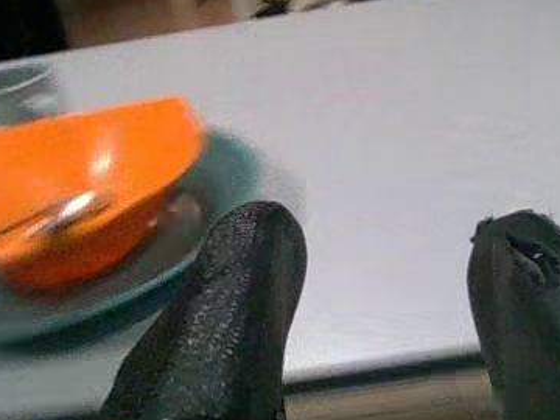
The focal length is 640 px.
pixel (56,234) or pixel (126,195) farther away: Pixel (126,195)
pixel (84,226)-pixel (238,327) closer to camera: Pixel (238,327)
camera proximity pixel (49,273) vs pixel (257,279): Pixel (257,279)
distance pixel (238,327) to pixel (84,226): 0.269 metres
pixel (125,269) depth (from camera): 0.341 metres
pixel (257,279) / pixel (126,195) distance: 0.321 metres
